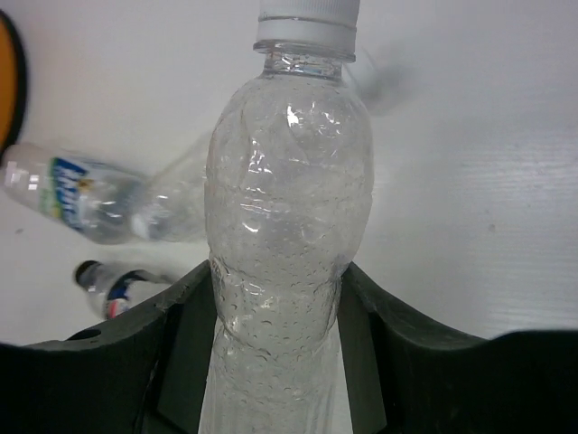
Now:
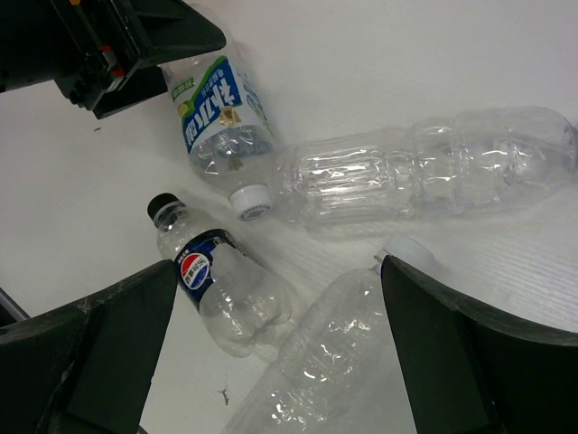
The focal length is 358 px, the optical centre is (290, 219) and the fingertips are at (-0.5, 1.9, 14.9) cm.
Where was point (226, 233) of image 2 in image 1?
[136, 272]
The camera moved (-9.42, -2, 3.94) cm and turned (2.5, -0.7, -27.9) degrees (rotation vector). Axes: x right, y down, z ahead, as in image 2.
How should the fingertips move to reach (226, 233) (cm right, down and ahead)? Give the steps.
Same point in image 1: (136, 272)
Lens distortion: small
With the camera's turn undone = (136, 272) rotated by (-2.5, 0.7, 27.9) degrees = (130, 210)
Disparity in x = 130 - 226 = -96 px
Pixels from centre = 130 - 290 = -160 px
Depth = (focal length * move right - pixels from centre * move ahead) / disparity = (358 * (-9.42) - (-160) * 3.94) / (-96) = (-3372.36 - (-630.4)) / (-96) = -2741.96 / (-96) = 28.6 cm
Right of the camera = (x - centre x) * depth / focal length = (226 - 290) * 28.6 / 358 = -5.1 cm
Down from the camera = (y - centre y) * depth / focal length = (233 - 219) * 28.6 / 358 = 1.1 cm
Offset = (right, down, depth) - fingertips = (-5.1, 1.1, 28.6) - (-0.5, 1.9, 14.9) = (-4.6, -0.8, 13.7) cm
Between the fingers? no
